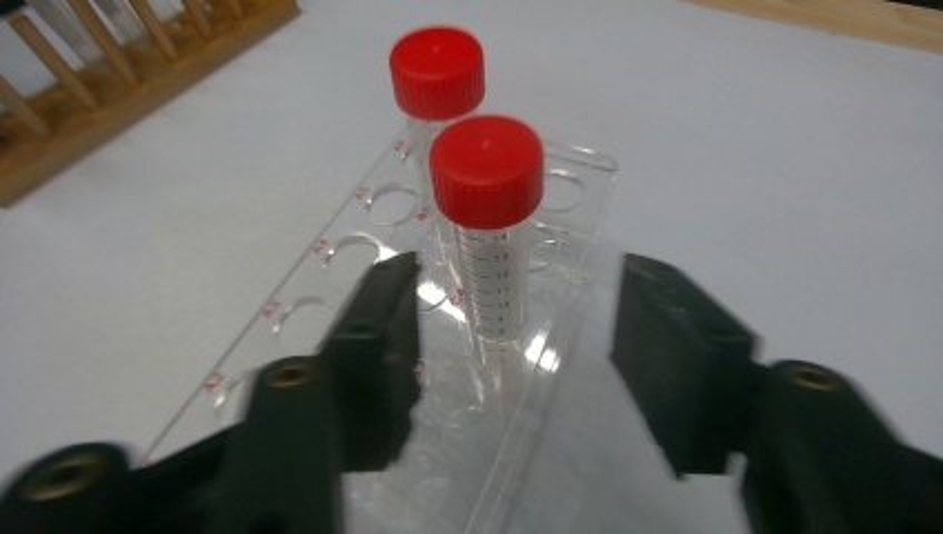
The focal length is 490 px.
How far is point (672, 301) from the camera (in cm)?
8.2
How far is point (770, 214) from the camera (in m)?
0.229
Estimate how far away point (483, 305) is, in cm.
11.2
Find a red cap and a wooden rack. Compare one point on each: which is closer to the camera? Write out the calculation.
Red cap: at (437, 56), depth ≈ 10.3 cm
Wooden rack: at (56, 123), depth ≈ 29.6 cm
Comparison: 10.3 < 29.6
Answer: red cap
